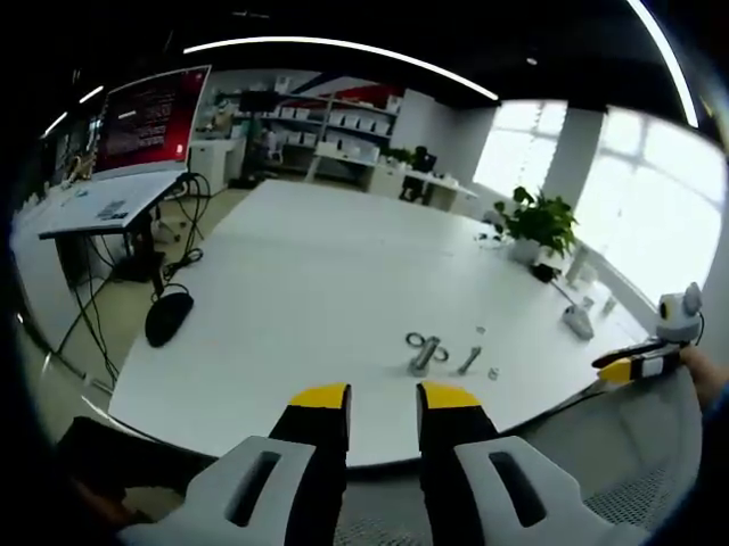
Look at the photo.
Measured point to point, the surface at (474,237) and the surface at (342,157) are 243 centimetres apart.
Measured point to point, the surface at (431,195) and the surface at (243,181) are 314 centimetres apart.
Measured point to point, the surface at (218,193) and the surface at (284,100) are 299 centimetres apart.
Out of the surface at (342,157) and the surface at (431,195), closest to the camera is the surface at (342,157).
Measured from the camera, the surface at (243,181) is 328 centimetres away.
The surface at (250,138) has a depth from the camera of 309 centimetres.
